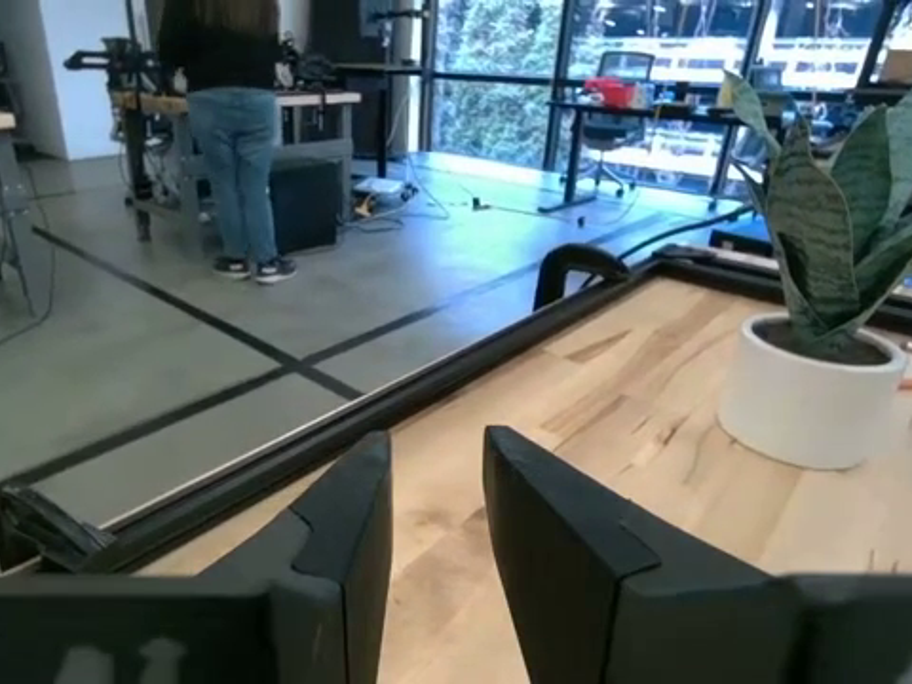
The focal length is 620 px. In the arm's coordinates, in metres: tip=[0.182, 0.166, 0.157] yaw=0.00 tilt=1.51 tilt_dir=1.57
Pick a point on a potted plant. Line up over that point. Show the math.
Potted plant: pixel (810, 380)
Going straight down, the gripper lands: below the picture
Gap right in the picture ≈ 0.267 m
Gap up in the picture ≈ 0.256 m
Picture right, in the arm's axes = (cos(yaw), sin(yaw)) = (cos(0.00), sin(0.00)) = (1.000, 0.000)
Picture up, in the arm's axes = (-sin(yaw), cos(yaw)) = (0.000, 1.000)
Move = gap right × picture right + gap up × picture up = 0.267 × (1.000, 0.000) + 0.256 × (0.000, 1.000) = (0.267, 0.256) m
Goal = tip + move = (0.182, 0.166) + (0.267, 0.256) = (0.449, 0.422) m
Distance to move = √(0.267² + 0.256²) = 0.370 m
Already lined up (within 0.02 m)? 0.370 ≥ 0.02, so no
